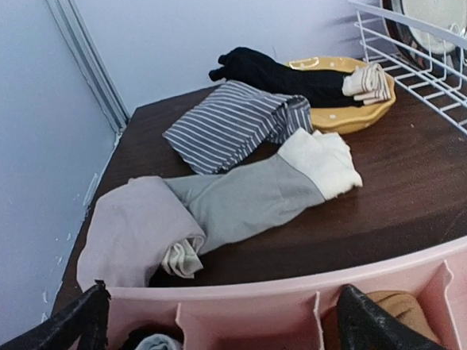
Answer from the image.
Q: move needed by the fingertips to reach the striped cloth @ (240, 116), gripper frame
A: Right: 1.7 centimeters, up: 1.8 centimeters, forward: 21.4 centimeters
